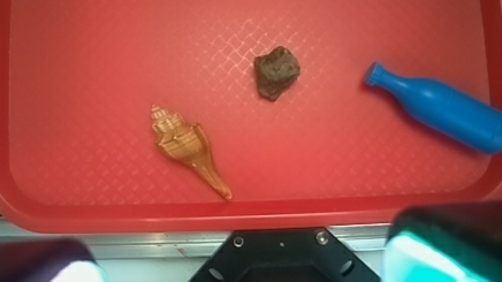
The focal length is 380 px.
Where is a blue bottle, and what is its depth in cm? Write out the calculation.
Position in the image: (441, 109)
Opposite edges: (429, 128), (450, 86)
Size in pixels = √((450 − 429)² + (128 − 86)²) = 47 px
Physical size ≈ 3.5 cm
Depth = focal length × physical size ÷ size in pixels = 380 × 3.5 ÷ 47 = 28.3 cm
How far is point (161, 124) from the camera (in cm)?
27.5
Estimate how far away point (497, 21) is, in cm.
29.1
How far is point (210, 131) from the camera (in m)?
0.289
